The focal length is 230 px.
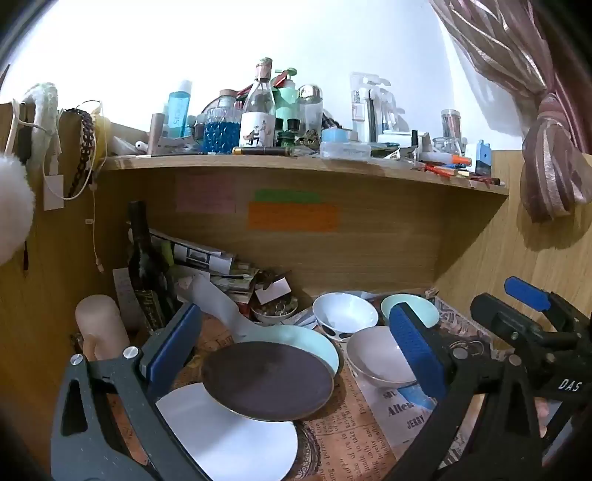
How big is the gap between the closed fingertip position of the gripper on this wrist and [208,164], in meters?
0.21

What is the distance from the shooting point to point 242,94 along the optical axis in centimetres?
38.8

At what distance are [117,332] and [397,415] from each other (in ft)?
1.41

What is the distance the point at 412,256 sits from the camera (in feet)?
1.82

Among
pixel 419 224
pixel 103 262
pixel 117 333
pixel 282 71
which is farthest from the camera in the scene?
pixel 419 224

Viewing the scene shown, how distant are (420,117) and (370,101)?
0.609 feet

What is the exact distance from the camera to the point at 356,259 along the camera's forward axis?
0.55 metres

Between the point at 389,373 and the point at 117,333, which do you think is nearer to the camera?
the point at 117,333

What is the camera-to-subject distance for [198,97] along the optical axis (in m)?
0.42

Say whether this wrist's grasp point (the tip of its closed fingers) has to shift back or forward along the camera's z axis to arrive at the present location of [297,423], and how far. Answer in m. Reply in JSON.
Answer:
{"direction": "forward", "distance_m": 0.101}

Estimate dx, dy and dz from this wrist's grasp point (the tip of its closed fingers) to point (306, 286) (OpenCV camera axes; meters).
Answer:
(0.026, 0.084, 0.421)

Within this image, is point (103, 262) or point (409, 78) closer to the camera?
point (103, 262)

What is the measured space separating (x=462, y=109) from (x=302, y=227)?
0.58 m

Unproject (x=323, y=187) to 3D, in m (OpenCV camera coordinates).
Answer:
(0.061, -0.113, 0.495)

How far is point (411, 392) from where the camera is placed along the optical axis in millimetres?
271

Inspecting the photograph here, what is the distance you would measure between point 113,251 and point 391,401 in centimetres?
53.6

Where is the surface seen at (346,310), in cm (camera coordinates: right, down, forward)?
(11.9, 17.1, 50.4)

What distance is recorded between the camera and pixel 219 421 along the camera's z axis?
22.1 cm

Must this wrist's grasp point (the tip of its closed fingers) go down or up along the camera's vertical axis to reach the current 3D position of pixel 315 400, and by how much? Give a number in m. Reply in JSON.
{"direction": "down", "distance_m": 0.184}

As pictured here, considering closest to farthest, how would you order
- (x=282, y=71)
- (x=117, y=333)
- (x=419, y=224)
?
1. (x=117, y=333)
2. (x=282, y=71)
3. (x=419, y=224)

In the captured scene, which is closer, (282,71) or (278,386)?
(278,386)

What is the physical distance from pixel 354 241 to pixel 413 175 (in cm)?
26.7

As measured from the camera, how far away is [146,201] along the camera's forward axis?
0.46m

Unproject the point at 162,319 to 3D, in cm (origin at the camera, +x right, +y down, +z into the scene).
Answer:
(-20.7, 12.7, 29.4)

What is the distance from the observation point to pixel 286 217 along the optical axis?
507mm

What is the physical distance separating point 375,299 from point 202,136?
0.56 metres

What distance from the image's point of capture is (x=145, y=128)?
41.5cm
